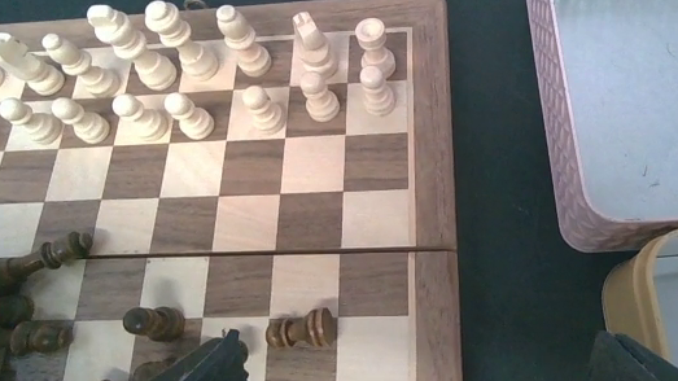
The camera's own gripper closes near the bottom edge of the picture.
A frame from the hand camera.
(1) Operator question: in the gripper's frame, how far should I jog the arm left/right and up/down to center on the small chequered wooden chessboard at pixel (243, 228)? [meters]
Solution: Left by 0.080 meters, then down by 0.049 meters
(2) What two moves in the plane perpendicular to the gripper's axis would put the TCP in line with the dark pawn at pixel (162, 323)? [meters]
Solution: Left by 0.105 meters, then down by 0.072 meters
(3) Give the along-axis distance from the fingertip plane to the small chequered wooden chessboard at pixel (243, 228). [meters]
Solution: 0.132 meters
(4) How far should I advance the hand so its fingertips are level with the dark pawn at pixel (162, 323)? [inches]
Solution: 3.6 inches
